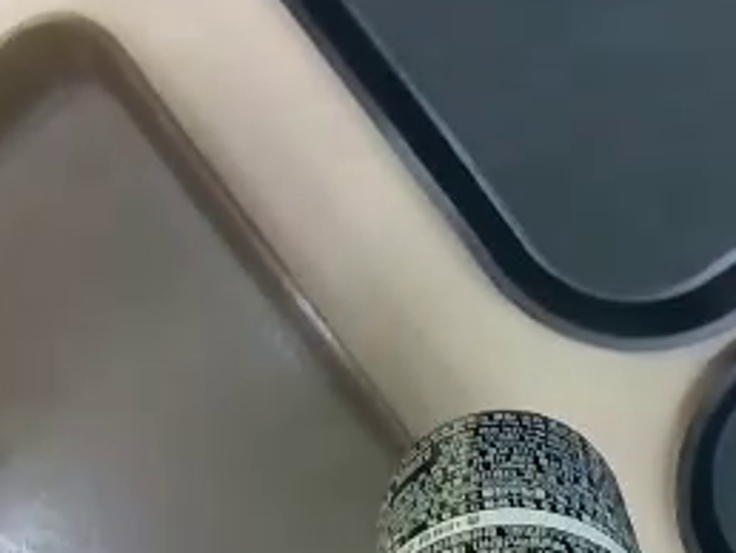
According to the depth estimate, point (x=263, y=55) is 32.8 cm from the camera.
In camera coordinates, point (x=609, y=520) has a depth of 15.8 cm.
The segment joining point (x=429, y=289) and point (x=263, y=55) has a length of 9.3 cm.
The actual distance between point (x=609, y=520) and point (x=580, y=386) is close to 17.8 cm.
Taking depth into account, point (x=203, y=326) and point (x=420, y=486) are 18.3 cm apart.
